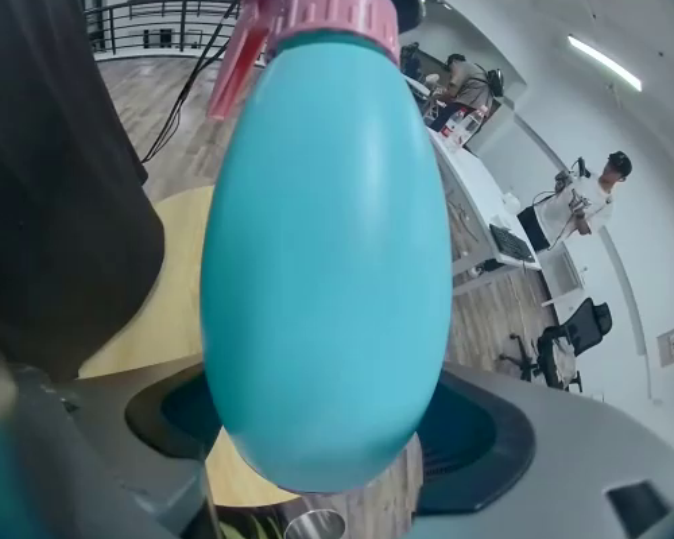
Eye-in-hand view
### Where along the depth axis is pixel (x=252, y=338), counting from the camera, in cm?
11.8 cm.

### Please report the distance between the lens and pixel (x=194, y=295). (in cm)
32.6 cm.

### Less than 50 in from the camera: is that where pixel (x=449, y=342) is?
No.

